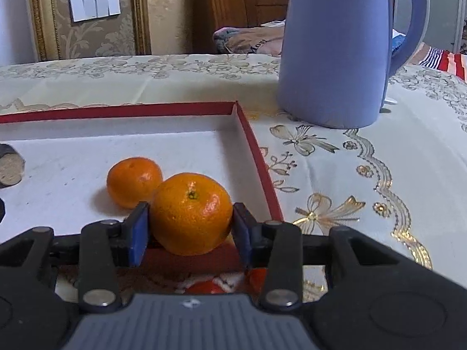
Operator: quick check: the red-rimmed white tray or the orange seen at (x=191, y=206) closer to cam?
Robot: The orange
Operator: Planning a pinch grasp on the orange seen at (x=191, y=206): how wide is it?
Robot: 0.04 meters
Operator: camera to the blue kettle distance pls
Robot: 0.32 meters
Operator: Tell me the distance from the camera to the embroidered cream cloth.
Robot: 0.25 meters
